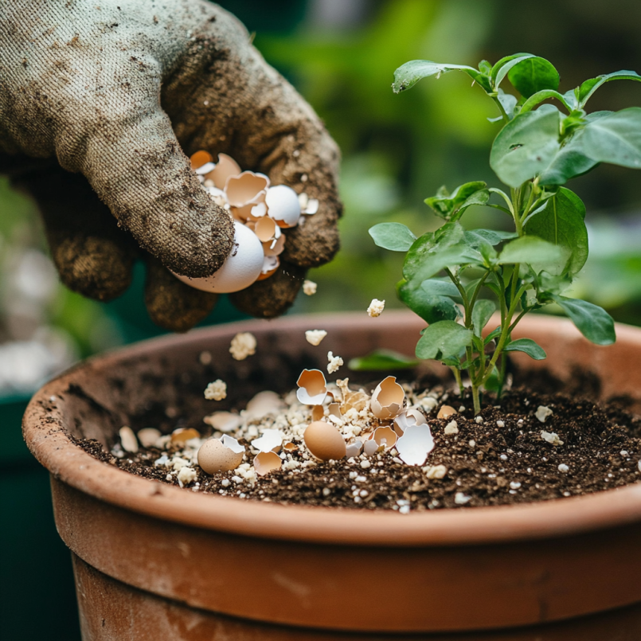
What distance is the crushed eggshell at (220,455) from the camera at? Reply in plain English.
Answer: 49.6 centimetres, roughly.
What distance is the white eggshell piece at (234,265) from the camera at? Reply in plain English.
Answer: 50.8 centimetres, roughly.
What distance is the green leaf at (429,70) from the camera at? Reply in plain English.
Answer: 47.7 centimetres, roughly.
